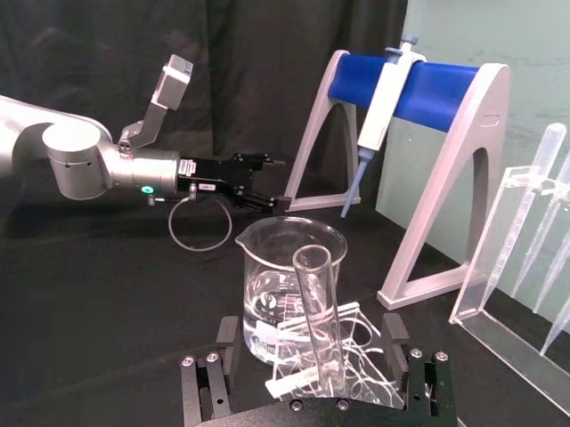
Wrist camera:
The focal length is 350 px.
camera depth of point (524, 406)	12.3 inches
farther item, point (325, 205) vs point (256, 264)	Point (325, 205)
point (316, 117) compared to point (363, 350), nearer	Point (363, 350)
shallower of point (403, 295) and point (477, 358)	Point (477, 358)
